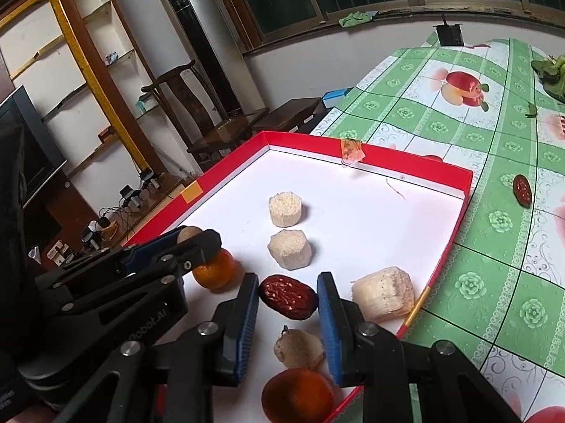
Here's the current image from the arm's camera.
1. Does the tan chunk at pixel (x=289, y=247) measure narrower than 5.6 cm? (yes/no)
Yes
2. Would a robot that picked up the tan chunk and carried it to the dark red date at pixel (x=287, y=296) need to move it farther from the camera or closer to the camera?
Closer
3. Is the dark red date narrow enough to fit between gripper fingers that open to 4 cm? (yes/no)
Yes
